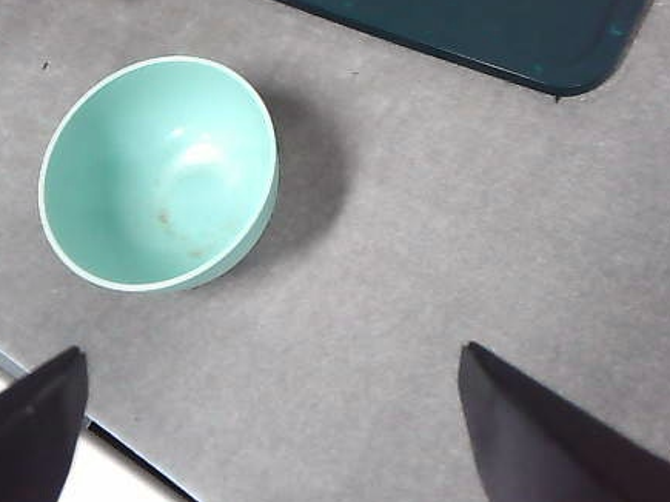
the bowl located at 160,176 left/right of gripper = Left.
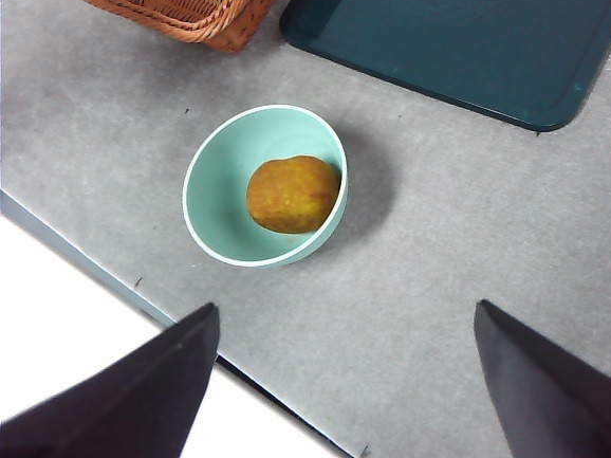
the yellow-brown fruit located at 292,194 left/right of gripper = Left.
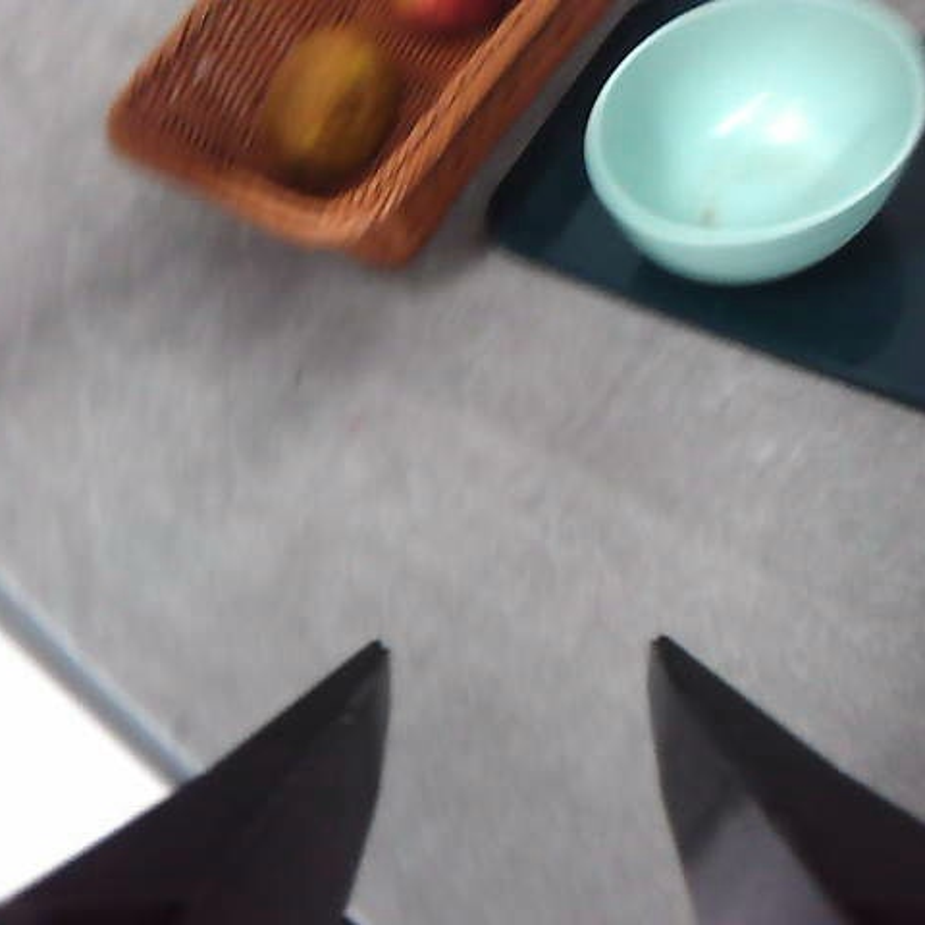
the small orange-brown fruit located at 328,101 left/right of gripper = Left.
